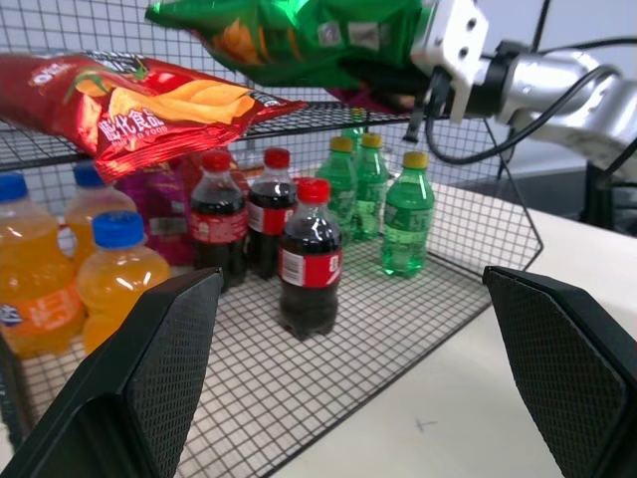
more distant of pixel 546,137 / pixel 170,212:
Pixel 170,212
pixel 256,401 depth from viewpoint:
12.2 in
pixel 567,407 camera range:
2.7 in
depth to pixel 528,288:
3.3 in
